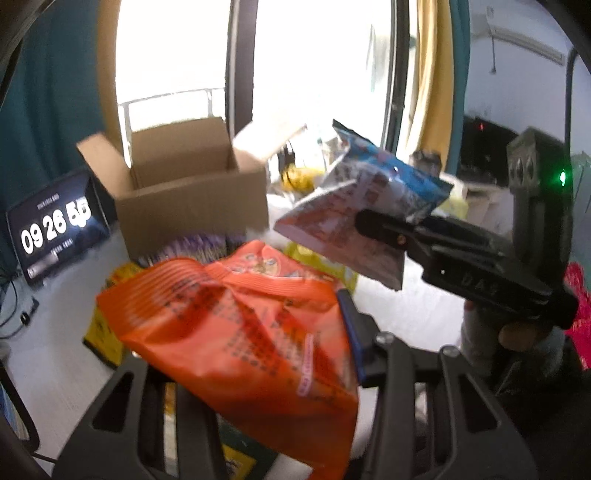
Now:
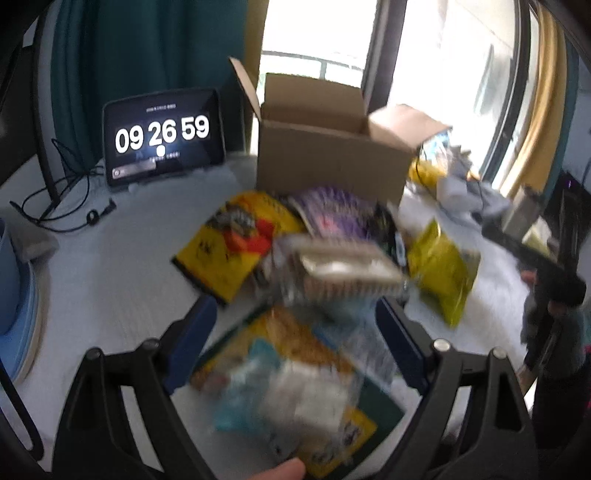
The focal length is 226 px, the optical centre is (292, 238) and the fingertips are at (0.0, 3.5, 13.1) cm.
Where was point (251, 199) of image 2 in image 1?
[121, 273]
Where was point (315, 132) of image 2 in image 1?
[164, 189]
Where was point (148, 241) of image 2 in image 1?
[65, 328]
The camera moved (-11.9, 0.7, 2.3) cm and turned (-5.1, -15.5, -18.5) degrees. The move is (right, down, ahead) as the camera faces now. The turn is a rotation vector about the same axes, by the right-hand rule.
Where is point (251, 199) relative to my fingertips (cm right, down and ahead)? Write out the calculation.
Same point in image 1: (121, 273)
Lens distortion: too large to triangulate
Depth ~ 29.5 cm
Right of the camera ~ -5.5 cm
Down from the camera ~ -5.2 cm
Offset = (right, down, depth) - fingertips = (-5.5, -5.2, 29.5) - (0.0, 3.5, 13.1) = (-5.5, -8.7, 16.4) cm
Between the fingers? no
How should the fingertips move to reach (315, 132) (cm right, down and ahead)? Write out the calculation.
Same point in image 1: (164, 189)
Lens distortion: too large to triangulate
Depth ~ 30.4 cm
Right of the camera ~ 3.4 cm
Down from the camera ~ -15.7 cm
Offset = (right, down, depth) - fingertips = (3.4, -15.7, 30.4) - (0.0, 3.5, 13.1) = (3.4, -19.2, 17.3) cm
Between the fingers? no
